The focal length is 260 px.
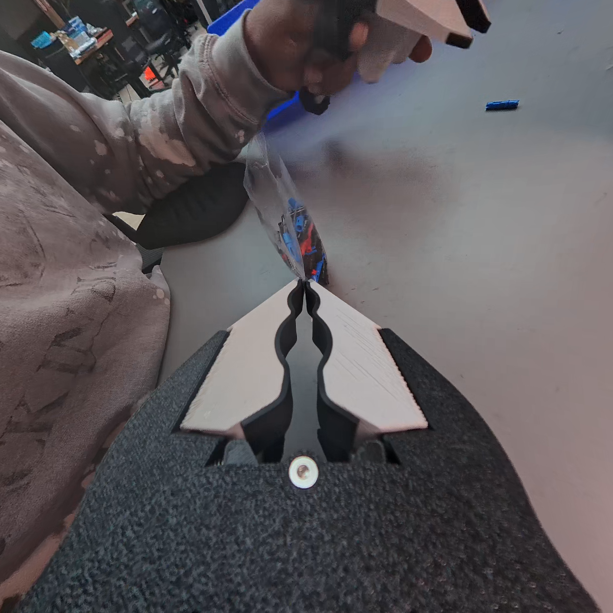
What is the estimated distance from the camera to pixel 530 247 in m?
0.163

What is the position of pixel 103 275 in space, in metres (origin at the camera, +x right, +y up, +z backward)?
(-0.180, 0.028, -0.228)

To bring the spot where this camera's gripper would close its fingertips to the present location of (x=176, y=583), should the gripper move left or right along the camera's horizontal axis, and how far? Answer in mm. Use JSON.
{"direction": "left", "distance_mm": 19}

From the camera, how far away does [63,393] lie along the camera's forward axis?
7.06 inches

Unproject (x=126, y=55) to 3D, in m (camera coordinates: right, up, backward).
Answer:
(-2.097, 2.931, -2.998)

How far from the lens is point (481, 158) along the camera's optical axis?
0.697ft

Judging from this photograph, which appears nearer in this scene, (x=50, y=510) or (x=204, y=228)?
(x=50, y=510)

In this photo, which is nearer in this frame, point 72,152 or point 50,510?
point 50,510

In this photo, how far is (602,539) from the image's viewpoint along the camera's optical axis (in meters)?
0.099

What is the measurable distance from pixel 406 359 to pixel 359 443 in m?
0.031

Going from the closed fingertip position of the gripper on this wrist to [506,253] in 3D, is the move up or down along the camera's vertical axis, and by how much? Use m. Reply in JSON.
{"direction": "up", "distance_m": 0.020}

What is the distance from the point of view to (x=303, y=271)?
0.139 m

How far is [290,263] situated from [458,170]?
7.11 inches

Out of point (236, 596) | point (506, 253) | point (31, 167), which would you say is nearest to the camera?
point (236, 596)

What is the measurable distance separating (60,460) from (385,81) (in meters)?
0.503

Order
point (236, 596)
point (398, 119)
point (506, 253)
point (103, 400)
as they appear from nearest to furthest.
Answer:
point (236, 596)
point (506, 253)
point (103, 400)
point (398, 119)

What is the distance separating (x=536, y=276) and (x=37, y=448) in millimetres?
327

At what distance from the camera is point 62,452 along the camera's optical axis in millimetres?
173

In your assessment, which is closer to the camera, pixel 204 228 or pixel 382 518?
pixel 382 518

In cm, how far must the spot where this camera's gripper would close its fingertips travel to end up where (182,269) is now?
21.0

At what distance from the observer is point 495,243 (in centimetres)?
17.2

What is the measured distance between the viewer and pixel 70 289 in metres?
0.199

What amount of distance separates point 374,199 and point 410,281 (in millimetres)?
98

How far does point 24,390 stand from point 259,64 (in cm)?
32.3

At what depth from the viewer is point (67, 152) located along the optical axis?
28.2 cm

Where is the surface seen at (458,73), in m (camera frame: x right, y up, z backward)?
(0.167, 0.255, -0.282)

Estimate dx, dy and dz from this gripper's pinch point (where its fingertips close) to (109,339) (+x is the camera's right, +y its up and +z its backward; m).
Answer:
(-0.160, -0.041, -0.057)
